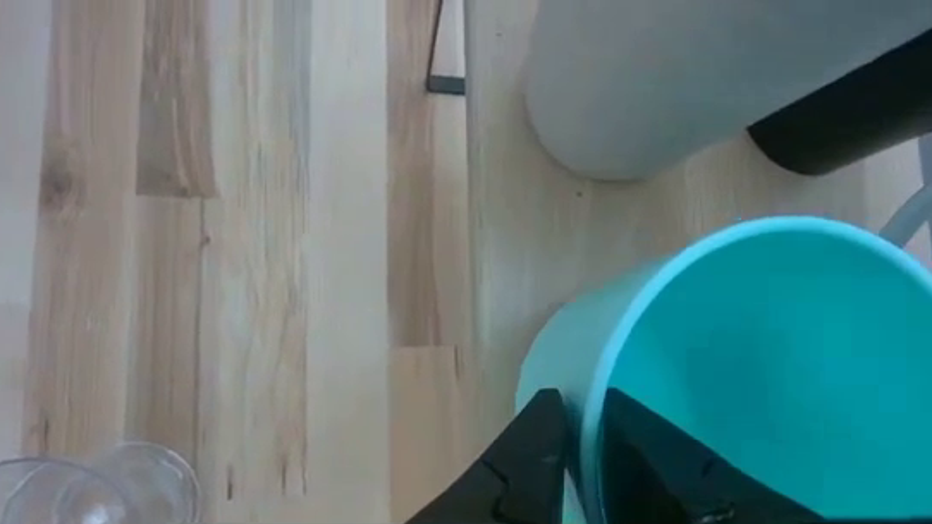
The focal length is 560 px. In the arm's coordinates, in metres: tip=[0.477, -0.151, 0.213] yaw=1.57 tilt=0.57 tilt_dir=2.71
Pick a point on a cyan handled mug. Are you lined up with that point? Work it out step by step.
Cyan handled mug: pixel (786, 335)
Where the gripper would land: (493, 403)
Gap right in the image ≈ 0.062 m
Gap up in the image ≈ 0.018 m
Image right, in the arm's axes = (cos(yaw), sin(yaw)) = (cos(1.57), sin(1.57)) = (0.001, 1.000)
Image up, in the arm's axes = (-sin(yaw), cos(yaw)) = (-1.000, 0.001)
Move = gap right · image right + gap up · image up = 0.062 · (0.001, 1.000) + 0.018 · (-1.000, 0.001) = (-0.018, 0.062) m
Target = tip + move = (0.477, -0.151) + (-0.018, 0.062) = (0.459, -0.089) m
Distance to move = √((-0.018)² + 0.062²) = 0.065 m
Lined up (within 0.02 m)? 0.065 ≥ 0.02, so no
